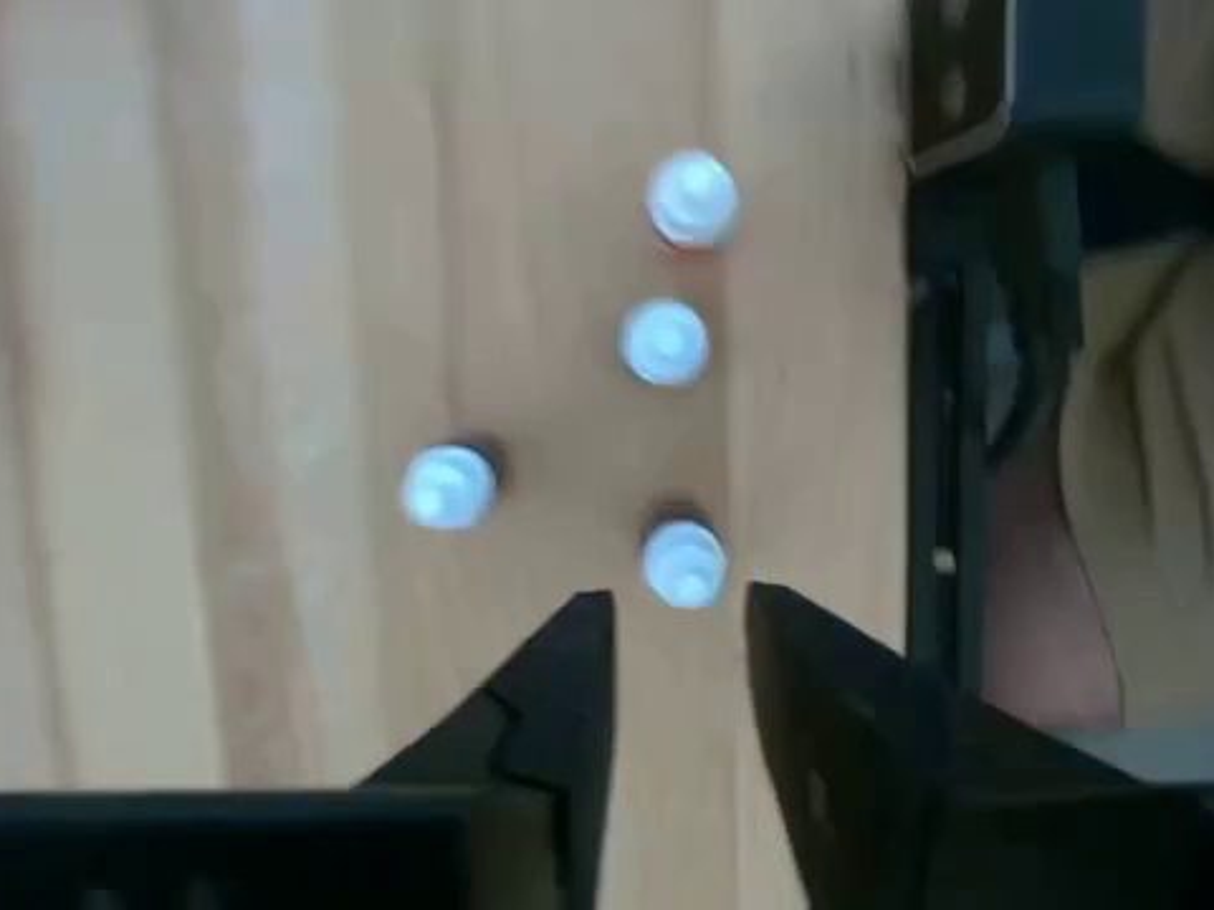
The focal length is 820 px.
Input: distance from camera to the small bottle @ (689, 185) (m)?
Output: 0.161 m
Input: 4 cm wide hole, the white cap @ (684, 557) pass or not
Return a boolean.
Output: true
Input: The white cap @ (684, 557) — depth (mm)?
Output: 169 mm
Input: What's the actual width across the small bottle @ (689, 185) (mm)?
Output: 18 mm
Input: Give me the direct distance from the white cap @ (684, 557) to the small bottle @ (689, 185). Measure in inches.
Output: 2.9 in
